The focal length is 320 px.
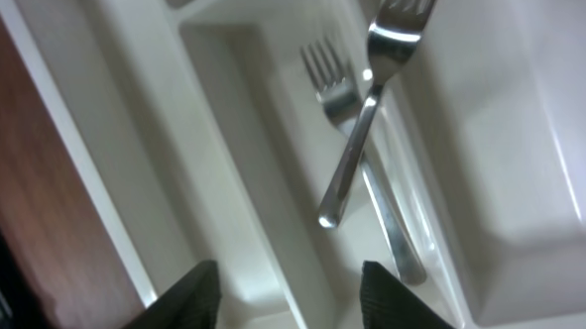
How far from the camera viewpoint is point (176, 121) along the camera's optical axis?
258 mm

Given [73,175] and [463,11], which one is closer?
[463,11]

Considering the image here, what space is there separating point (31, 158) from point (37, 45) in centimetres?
13.6

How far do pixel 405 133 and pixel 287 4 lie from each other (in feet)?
0.38

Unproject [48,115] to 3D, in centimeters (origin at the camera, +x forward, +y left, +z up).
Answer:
(28.3, 22.2, 4.4)

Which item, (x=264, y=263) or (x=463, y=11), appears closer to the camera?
(x=463, y=11)

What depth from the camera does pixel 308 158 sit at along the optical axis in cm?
24.2

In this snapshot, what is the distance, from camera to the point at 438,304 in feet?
0.72

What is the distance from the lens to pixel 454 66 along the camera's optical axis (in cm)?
20.9

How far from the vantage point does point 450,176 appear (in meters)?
0.23

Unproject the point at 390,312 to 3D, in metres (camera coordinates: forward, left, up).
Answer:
(0.069, -0.021, -0.031)

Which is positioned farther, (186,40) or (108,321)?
(108,321)

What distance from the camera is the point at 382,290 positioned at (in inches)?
2.92

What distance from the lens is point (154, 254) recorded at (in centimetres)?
24.7

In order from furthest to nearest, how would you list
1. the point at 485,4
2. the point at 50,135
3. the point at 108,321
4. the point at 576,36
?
the point at 108,321 → the point at 50,135 → the point at 485,4 → the point at 576,36

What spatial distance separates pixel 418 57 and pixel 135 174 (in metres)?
0.23

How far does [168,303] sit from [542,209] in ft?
0.81

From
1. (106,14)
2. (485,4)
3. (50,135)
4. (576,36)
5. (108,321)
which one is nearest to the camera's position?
(576,36)

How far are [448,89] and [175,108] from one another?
20.1 cm

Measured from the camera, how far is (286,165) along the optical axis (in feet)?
0.81

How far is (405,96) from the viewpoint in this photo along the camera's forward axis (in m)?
0.22

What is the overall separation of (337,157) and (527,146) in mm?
125

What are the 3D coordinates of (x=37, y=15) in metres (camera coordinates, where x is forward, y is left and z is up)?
(0.219, 0.180, 0.105)
